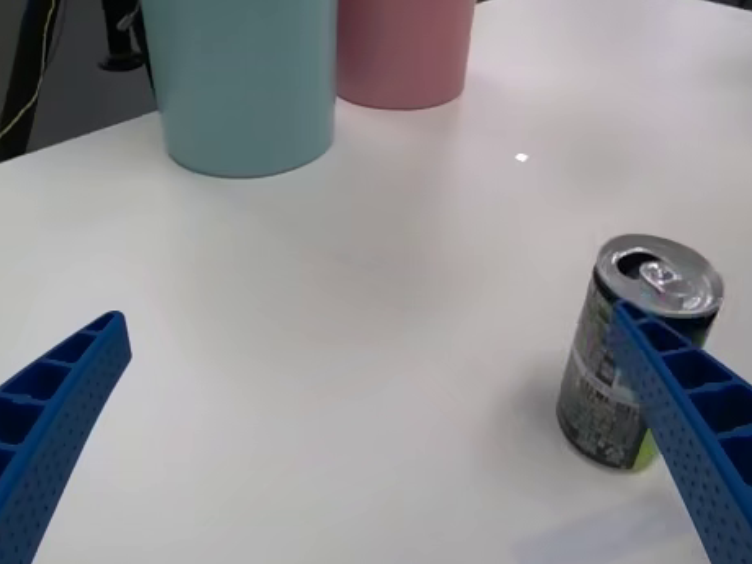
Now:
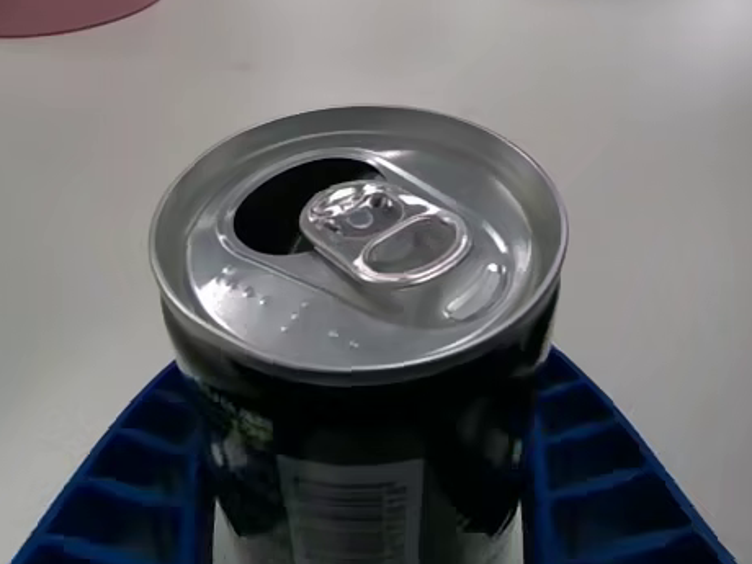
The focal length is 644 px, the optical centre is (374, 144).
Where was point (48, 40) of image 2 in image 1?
[394, 113]
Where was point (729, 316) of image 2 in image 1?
out of view
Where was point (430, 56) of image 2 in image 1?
[646, 175]
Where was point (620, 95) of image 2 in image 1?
out of view
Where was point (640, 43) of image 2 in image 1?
out of view
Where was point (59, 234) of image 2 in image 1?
[432, 242]
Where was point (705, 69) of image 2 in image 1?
out of view
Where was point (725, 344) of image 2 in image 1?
out of view
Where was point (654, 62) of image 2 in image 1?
out of view
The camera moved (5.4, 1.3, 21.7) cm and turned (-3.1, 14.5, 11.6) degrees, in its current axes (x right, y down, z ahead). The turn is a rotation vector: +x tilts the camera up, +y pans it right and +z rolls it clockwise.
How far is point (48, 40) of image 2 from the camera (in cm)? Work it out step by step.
Match in image 1: (394, 113)
Lens distortion: small
Corrected for the turn = (394, 113) rotated by (3.1, -14.5, -11.6) degrees = (219, 90)
Parallax in x = 219 − 48 = 171 px
Pixels from centre = 219 − 374 = -155 px
Depth = (focal length × move right − pixels from centre × move ahead) ÷ parallax = (644 × 5.4 − (-155) × 21.7) ÷ 171 = (3477.6 − (-3363.5)) ÷ 171 = 6841.1 ÷ 171 = 40.0 cm
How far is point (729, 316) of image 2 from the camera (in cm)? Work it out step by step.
Match in image 1: out of view, so can't triangulate
Depth ≈ 20.1 cm
